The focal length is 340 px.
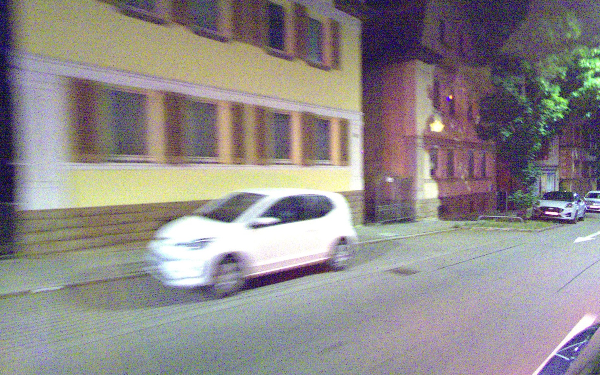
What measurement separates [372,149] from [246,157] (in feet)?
29.3

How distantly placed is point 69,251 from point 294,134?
6.35 metres

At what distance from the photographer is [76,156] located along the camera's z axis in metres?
6.37

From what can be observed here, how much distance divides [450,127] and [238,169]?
12071 mm

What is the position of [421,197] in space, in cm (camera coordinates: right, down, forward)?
(531, 42, 1472)

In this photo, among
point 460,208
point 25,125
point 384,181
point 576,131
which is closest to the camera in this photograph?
point 25,125

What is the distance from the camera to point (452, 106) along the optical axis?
16866mm

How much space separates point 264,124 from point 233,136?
1019mm

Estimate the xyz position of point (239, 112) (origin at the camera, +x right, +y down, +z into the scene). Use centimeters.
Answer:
(-156, -186, 870)

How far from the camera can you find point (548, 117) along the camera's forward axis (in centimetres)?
1434

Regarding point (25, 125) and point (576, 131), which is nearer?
point (25, 125)

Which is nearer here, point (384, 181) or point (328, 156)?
point (328, 156)

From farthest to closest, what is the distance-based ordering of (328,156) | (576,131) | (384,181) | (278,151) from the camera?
1. (576,131)
2. (384,181)
3. (328,156)
4. (278,151)

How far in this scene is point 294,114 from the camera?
1019 cm

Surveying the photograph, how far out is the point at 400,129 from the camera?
1510 centimetres

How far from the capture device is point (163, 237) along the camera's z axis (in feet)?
16.9

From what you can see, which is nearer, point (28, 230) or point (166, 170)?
point (28, 230)

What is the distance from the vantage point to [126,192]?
7.00 metres

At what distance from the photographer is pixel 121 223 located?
272 inches

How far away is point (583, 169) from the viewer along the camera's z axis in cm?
3658

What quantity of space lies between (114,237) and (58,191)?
1307 mm

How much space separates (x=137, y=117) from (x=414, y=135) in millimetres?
11177

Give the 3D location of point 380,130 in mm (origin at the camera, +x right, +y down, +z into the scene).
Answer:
(3805, -2580, 15887)
